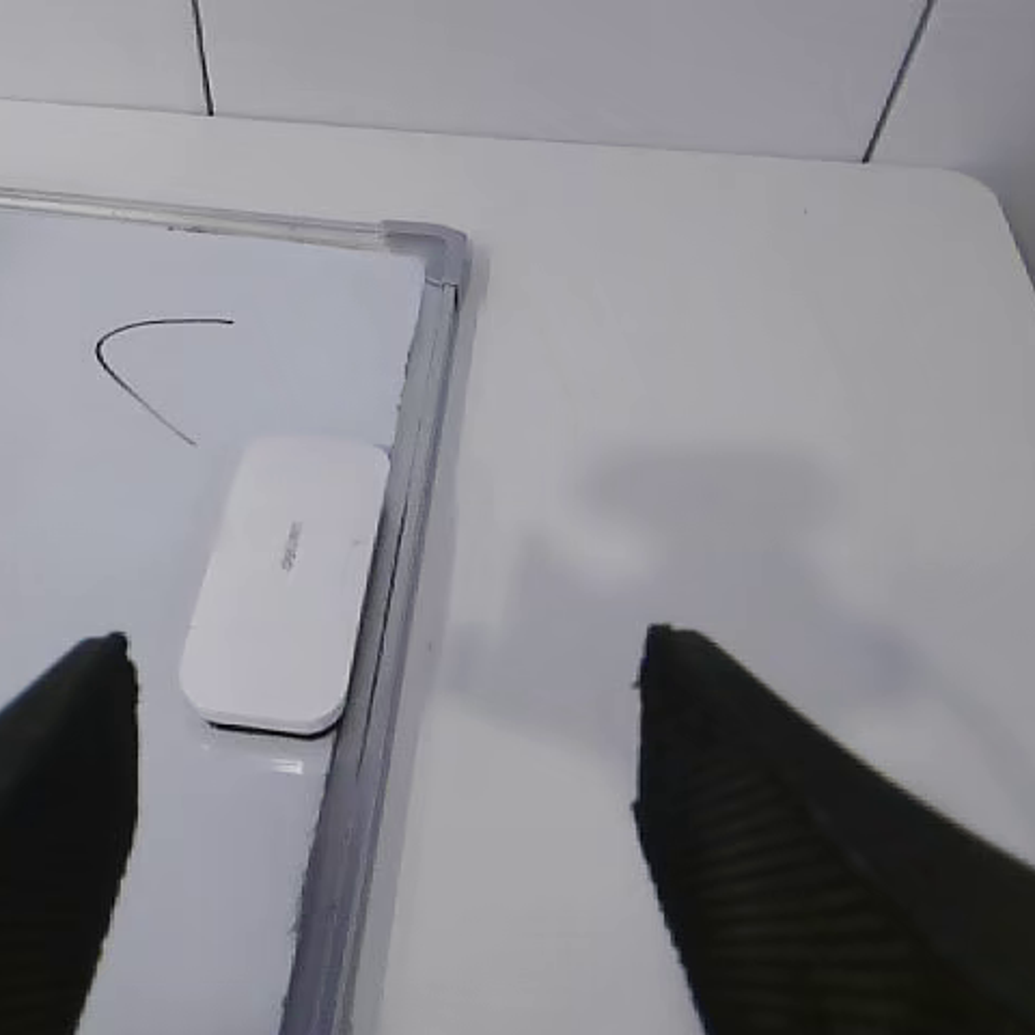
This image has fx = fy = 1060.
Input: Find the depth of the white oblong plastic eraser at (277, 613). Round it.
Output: Approximately 39 cm.
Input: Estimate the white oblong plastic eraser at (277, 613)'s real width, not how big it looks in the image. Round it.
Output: Around 6 cm, I'd say.
